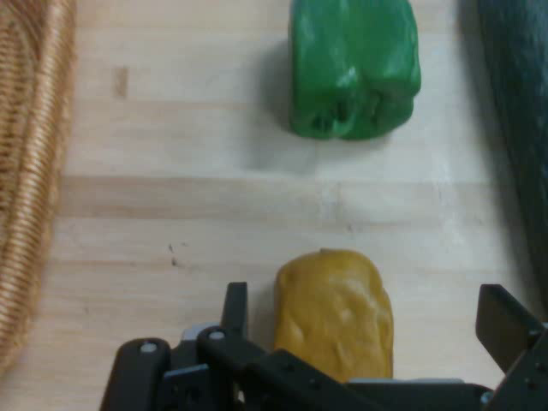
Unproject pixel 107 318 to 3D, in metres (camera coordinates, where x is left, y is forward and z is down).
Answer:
(0.085, 0.266, 0.058)

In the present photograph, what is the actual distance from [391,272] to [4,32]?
0.266m

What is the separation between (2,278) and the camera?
19.7cm

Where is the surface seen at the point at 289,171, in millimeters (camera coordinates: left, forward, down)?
(-9, 289, -19)

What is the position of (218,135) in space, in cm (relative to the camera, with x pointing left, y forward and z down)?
(3.2, 29.6, -4.0)

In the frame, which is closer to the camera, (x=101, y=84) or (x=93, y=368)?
(x=93, y=368)

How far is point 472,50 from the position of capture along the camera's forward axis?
0.309 m

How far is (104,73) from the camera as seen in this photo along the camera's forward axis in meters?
0.309

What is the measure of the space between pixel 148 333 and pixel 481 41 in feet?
0.825

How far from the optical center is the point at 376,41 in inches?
9.60

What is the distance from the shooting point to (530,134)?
26.1 centimetres

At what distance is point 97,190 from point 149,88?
6.8 cm

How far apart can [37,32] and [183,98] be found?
0.318 ft

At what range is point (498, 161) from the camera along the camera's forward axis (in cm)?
28.8

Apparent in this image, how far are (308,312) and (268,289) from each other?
0.050 metres

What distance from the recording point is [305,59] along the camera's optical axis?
0.243 meters

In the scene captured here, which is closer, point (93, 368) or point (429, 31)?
point (93, 368)

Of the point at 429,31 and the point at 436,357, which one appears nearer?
the point at 436,357

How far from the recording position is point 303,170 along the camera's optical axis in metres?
0.289

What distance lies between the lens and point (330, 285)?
0.745 feet

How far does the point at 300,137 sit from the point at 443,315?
0.399ft
